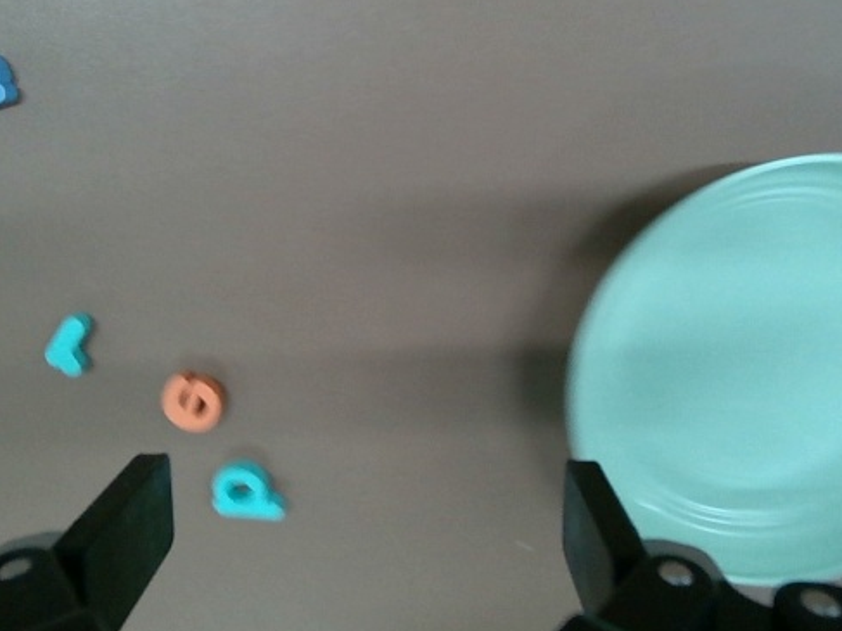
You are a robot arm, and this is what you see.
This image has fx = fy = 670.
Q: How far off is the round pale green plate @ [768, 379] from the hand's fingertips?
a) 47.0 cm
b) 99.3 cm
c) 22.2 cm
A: c) 22.2 cm
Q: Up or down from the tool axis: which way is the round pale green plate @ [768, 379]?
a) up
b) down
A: b) down
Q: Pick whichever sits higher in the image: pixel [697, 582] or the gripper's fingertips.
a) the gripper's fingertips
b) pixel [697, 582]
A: a) the gripper's fingertips
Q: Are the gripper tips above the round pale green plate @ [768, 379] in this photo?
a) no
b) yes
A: a) no
